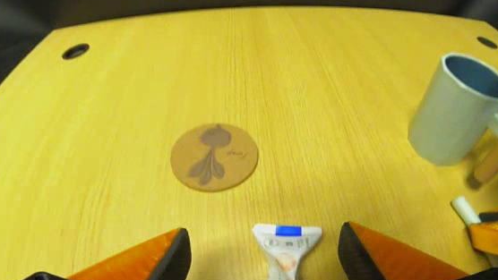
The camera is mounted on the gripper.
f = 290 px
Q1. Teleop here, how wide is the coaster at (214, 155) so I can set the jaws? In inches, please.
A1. about 3.1 inches

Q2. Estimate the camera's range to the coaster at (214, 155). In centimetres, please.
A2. about 25.4 centimetres

